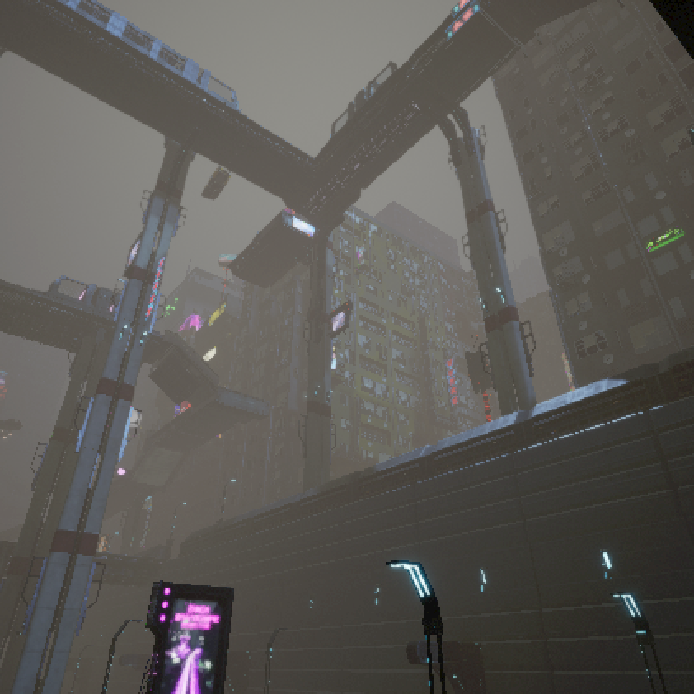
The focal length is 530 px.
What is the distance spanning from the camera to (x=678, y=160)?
110 feet

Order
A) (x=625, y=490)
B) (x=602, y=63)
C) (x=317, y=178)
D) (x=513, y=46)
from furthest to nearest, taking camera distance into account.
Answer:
(x=317, y=178) > (x=602, y=63) > (x=513, y=46) > (x=625, y=490)

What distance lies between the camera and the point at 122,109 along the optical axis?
41.0 metres

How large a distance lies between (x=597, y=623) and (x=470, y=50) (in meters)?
35.8

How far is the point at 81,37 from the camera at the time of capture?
35.9 metres

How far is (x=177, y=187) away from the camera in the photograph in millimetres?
43203

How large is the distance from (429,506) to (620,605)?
31.1 feet

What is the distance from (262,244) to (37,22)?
26764 mm

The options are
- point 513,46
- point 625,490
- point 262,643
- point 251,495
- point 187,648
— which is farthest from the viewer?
point 251,495

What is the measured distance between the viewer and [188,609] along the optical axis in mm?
15215

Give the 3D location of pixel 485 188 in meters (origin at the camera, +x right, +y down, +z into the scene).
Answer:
(9.86, -11.39, 36.92)

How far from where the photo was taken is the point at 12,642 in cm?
3439

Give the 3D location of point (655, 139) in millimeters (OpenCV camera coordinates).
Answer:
(21142, -14343, 35302)

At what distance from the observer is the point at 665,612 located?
1746cm

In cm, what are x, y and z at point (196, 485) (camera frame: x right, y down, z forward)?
(-2176, 1971, 7802)

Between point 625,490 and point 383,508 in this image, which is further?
point 383,508

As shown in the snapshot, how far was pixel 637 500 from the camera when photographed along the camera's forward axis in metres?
19.0

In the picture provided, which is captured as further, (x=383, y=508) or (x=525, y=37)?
(x=525, y=37)

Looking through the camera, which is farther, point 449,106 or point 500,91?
point 500,91

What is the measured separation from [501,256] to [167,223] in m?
25.7

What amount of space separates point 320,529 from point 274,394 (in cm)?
3538

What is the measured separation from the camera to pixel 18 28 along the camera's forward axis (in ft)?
116

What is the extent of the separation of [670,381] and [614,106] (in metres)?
26.5
